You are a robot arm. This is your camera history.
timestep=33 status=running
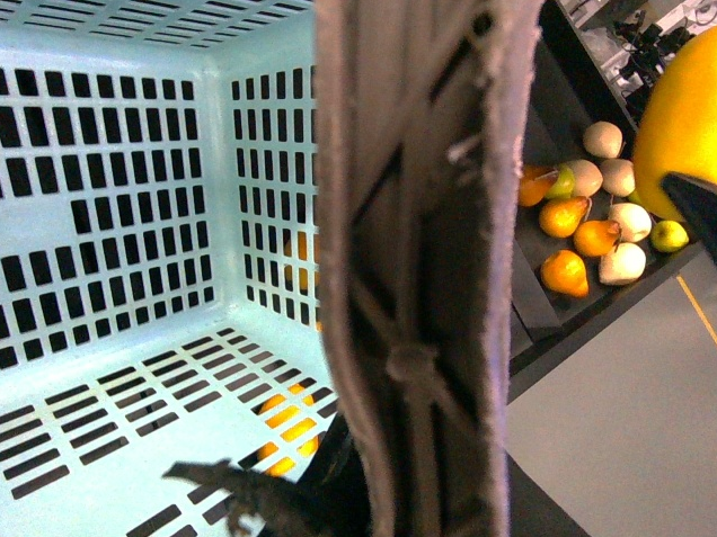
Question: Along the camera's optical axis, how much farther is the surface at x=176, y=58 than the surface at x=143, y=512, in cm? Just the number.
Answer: 8.0

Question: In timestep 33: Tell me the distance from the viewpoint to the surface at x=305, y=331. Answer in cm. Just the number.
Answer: 31.8

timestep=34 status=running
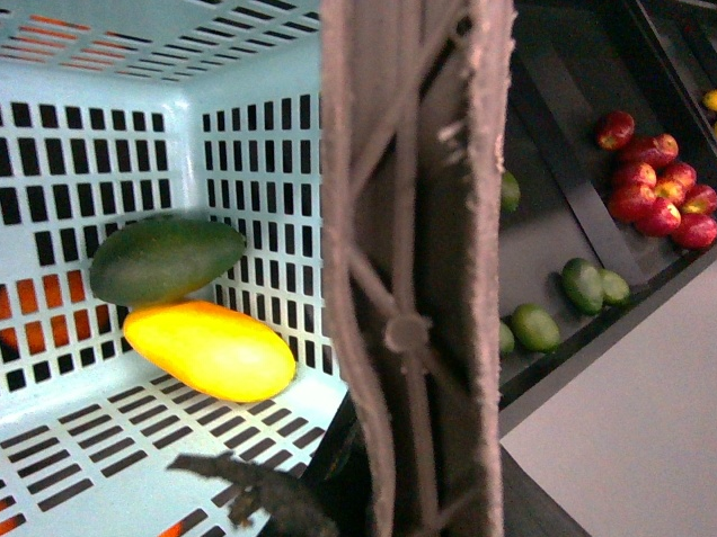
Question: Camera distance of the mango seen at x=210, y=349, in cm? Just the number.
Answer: 27.7

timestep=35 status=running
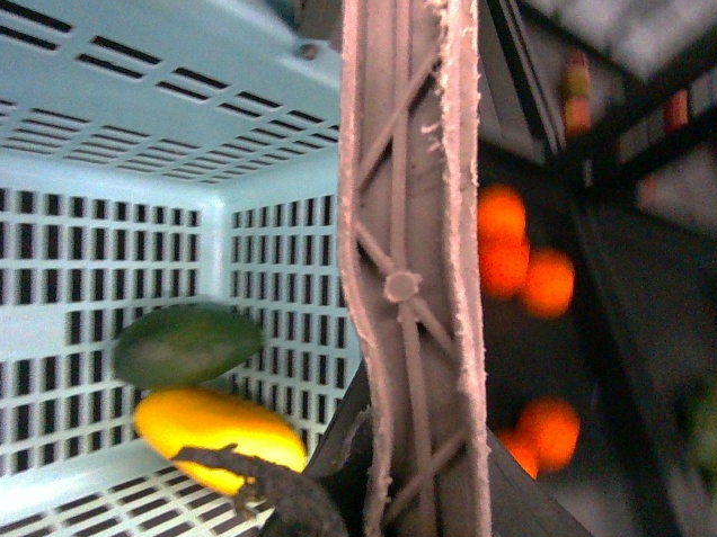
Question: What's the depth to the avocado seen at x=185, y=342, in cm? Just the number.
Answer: 30.5

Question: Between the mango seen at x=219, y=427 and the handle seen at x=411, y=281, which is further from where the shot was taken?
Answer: mango

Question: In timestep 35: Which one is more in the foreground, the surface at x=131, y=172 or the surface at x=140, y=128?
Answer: surface at x=140, y=128

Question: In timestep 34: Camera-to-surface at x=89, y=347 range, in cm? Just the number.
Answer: 29.5

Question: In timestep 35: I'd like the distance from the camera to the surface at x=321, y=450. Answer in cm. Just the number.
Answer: 7.1

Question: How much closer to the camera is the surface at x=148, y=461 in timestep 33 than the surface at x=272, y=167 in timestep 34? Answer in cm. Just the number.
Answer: 4.6

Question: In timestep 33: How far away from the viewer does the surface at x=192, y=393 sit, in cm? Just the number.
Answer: 28.2

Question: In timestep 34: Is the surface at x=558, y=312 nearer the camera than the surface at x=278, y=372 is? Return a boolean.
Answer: false

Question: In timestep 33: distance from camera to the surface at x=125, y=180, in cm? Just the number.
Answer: 29.0

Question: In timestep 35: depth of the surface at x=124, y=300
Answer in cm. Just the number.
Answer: 32.1

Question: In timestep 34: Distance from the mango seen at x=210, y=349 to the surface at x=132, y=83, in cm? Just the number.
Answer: 17.6

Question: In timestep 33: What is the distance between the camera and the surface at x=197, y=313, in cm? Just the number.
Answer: 34.2

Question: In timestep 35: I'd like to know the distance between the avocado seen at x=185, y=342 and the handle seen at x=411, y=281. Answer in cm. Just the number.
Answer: 27.2

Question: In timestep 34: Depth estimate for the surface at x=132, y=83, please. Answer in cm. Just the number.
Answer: 28.5

